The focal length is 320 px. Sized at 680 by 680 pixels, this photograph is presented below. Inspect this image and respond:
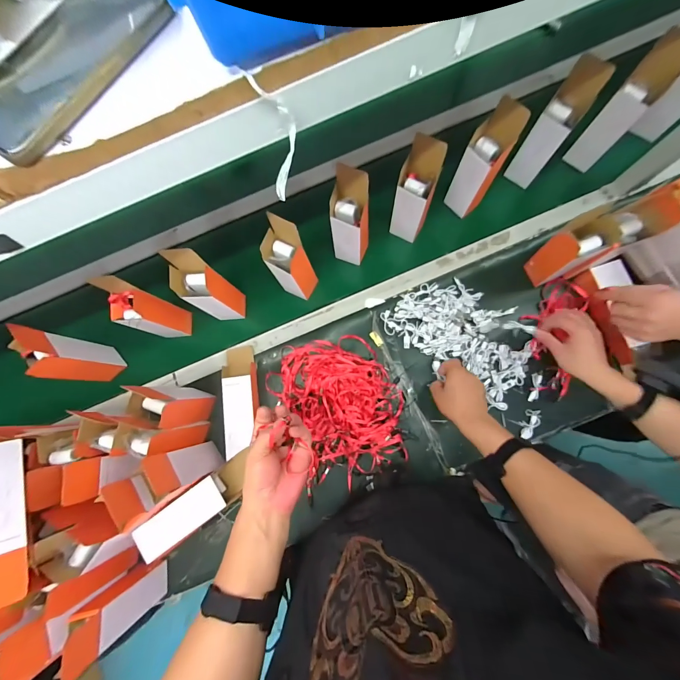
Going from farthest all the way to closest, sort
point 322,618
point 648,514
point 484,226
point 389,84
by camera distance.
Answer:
point 484,226 > point 648,514 > point 322,618 > point 389,84

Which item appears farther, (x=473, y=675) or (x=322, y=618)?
(x=322, y=618)

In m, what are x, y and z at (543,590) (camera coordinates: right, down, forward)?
(0.189, 0.233, 0.297)

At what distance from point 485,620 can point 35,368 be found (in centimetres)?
76.4

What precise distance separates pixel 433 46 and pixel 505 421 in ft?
2.17

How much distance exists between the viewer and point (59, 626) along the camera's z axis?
517mm

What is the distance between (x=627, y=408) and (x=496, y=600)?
16.83 inches

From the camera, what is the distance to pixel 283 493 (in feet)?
1.32

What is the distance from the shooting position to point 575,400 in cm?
67.1

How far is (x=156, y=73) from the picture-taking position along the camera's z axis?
236 millimetres

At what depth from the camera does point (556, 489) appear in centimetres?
38.9

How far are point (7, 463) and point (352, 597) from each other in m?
0.55

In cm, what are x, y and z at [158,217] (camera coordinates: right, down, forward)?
(-58.1, -39.1, 102.1)

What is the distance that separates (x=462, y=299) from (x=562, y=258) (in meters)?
0.20

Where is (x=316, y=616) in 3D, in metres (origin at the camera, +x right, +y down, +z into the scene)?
(-0.023, 0.270, 0.312)

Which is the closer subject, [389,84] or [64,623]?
[389,84]

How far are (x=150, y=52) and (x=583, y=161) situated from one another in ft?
2.97

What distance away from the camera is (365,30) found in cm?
21.9

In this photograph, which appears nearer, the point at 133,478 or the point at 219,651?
the point at 219,651

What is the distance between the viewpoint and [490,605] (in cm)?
26.8

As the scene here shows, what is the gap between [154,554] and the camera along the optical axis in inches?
23.23

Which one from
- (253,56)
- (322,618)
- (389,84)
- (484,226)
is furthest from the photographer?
(484,226)

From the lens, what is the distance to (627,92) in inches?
24.05
